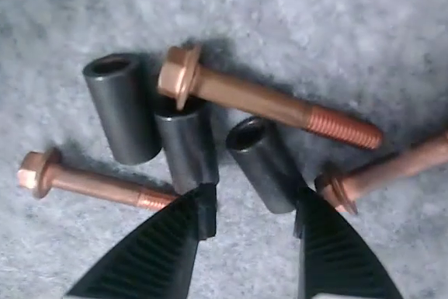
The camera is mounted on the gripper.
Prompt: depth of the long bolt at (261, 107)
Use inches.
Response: 4.4 in

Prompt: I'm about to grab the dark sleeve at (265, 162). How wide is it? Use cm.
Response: 1.7 cm

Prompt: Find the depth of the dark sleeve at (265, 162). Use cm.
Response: 11.7 cm

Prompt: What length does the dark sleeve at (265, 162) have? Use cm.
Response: 3.6 cm

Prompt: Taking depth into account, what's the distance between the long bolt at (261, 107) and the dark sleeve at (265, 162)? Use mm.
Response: 19 mm

